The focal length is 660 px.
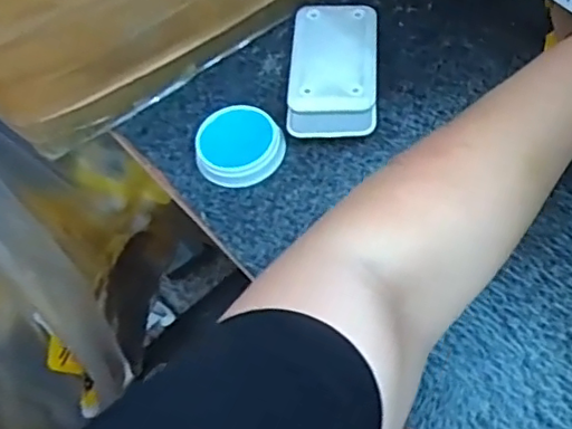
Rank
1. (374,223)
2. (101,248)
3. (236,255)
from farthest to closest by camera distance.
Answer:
(101,248) → (236,255) → (374,223)

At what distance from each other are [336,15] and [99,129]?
195mm

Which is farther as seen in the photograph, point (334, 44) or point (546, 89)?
point (334, 44)

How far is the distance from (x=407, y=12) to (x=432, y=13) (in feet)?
0.072

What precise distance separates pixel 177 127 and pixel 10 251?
0.193m

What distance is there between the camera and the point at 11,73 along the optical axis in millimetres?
464

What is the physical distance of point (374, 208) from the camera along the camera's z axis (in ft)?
1.101

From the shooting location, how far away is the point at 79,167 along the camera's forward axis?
0.821 meters

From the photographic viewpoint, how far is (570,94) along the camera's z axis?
14.04 inches

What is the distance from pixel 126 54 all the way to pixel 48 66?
48 millimetres

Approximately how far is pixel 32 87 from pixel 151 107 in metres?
0.081

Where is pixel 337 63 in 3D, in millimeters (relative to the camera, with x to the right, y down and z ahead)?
(40, -115, 493)

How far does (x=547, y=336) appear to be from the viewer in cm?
40.2

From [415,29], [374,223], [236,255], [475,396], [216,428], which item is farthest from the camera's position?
[415,29]

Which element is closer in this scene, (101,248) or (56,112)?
(56,112)

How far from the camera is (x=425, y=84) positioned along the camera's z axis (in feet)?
1.668

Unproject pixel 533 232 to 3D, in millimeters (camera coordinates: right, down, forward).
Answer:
(171, 13, 434)

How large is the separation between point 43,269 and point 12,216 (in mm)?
59

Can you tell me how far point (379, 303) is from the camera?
12.45 inches

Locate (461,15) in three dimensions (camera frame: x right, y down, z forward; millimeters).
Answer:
(148, -170, 531)

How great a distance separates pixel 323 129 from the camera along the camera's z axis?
0.487 m

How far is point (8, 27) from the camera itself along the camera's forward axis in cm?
44.5
